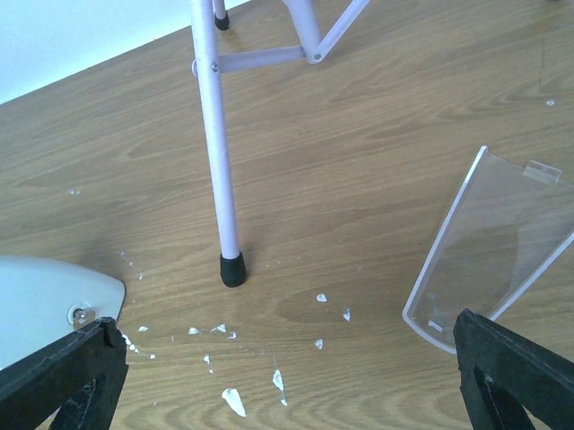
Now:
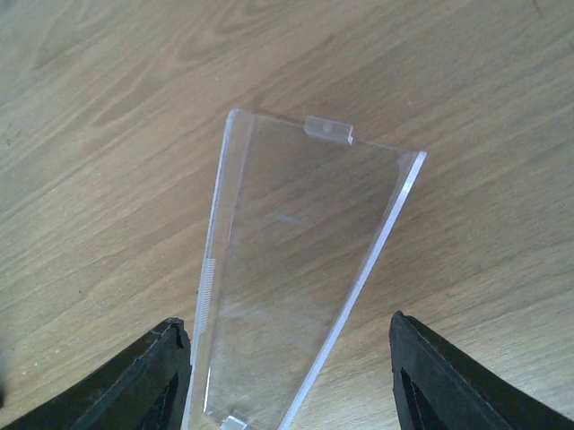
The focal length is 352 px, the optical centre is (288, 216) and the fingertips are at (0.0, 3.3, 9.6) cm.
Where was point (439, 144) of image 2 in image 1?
out of view
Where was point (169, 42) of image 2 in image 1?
[433, 107]
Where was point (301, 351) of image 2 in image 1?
[494, 293]
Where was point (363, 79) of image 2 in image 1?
[569, 152]
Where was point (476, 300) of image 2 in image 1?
out of view
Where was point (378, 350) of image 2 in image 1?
[555, 306]
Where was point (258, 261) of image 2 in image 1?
[473, 234]
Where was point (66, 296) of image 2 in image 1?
[317, 226]
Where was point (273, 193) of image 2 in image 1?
[492, 199]
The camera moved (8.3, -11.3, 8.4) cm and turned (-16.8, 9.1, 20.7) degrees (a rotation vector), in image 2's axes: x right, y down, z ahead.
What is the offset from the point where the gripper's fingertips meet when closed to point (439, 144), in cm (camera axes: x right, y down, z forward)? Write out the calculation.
In image 1: out of view, so can't triangulate
Depth ~ 13.4 cm
Right of the camera = (x - centre x) * depth / focal length = (439 - 288) * 13.4 / 352 = 5.7 cm
Down from the camera = (y - centre y) * depth / focal length = (144 - 216) * 13.4 / 352 = -2.7 cm
From the fingertips = (right, down, depth) - fingertips = (5.7, -2.7, 13.4) - (0.0, 3.3, 9.6) = (5.7, -6.0, 3.8) cm
Between the fingers? no
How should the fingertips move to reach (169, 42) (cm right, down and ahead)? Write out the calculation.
In image 1: (433, 107)
Lens distortion: small
With the camera's turn undone = (433, 107) rotated by (16.8, -9.1, -20.7) degrees = (318, -54)
Parallax in x = 318 - 169 = 149 px
Pixels from centre = 318 - 288 = 30 px
Depth = (focal length * move right - pixels from centre * move ahead) / parallax = (352 * 8.3 - 30 * 8.4) / 149 = (2921.6 - 252) / 149 = 2669.6 / 149 = 17.9 cm
Right of the camera ~ -6.1 cm
Down from the camera ~ -9.0 cm
From the fingertips = (right, down, depth) - fingertips = (-6.1, -9.0, 17.9) - (0.0, 3.3, 9.6) = (-6.1, -12.3, 8.3) cm
Between the fingers? no
